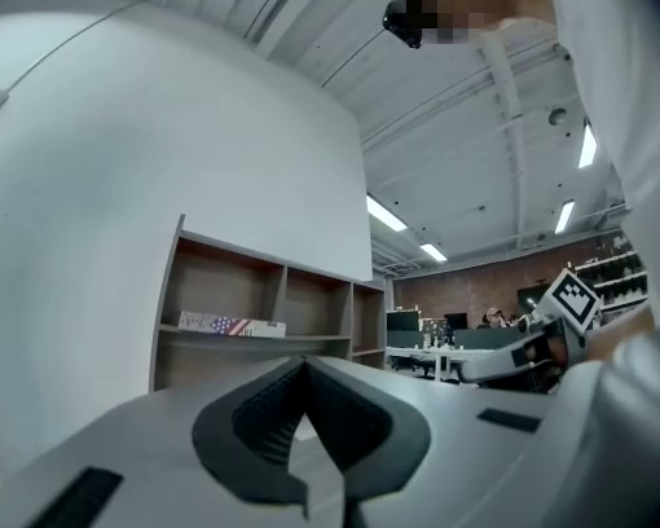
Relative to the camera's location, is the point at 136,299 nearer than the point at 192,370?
Yes

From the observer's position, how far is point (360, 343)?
949mm

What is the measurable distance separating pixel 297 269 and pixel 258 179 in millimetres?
437

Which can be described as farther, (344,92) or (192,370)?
(344,92)

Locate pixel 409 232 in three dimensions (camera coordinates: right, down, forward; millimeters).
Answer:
(1659, -646, 3948)

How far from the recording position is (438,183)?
2580mm

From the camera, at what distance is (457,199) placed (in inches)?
113.71

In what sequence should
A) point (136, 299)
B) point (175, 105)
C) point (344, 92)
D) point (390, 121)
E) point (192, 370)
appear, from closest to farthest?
point (136, 299)
point (192, 370)
point (175, 105)
point (344, 92)
point (390, 121)

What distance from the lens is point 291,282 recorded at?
0.737 metres

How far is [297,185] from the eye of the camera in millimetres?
883

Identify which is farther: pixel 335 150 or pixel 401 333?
pixel 401 333

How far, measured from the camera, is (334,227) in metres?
1.005

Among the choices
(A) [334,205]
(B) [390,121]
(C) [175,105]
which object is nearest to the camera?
(C) [175,105]

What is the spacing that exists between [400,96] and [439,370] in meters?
3.037

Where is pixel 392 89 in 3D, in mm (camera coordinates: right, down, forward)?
(633, -1592, 1421)

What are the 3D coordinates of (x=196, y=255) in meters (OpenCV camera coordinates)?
(-0.403, -0.023, 0.507)

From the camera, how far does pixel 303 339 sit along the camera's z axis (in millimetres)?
564

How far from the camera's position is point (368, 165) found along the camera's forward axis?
2.357m

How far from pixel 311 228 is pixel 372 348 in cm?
61.4

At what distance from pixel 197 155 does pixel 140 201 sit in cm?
27.7

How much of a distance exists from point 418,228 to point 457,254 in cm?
204.9

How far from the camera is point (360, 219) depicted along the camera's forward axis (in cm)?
119.9

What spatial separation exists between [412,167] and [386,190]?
55.5cm
